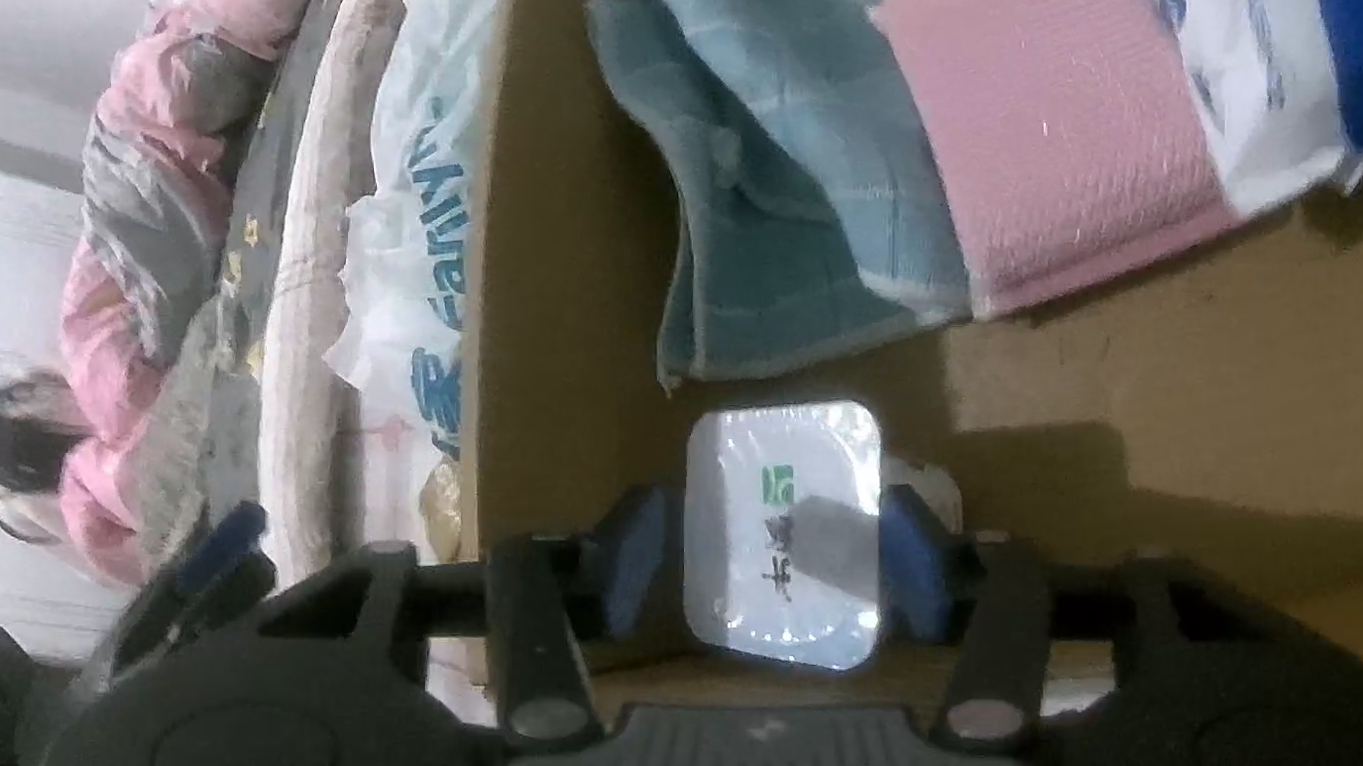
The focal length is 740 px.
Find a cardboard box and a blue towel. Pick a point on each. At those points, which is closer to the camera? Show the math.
Cardboard box: at (1314, 405), depth ≈ 15.5 cm
Blue towel: at (819, 244), depth ≈ 22.7 cm
Compare the depths: 15.5 < 22.7
Answer: cardboard box
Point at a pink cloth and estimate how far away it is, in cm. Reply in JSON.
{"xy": [1040, 60], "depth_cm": 18.7}
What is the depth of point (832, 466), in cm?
12.8
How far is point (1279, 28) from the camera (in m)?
0.125
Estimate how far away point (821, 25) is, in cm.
22.6
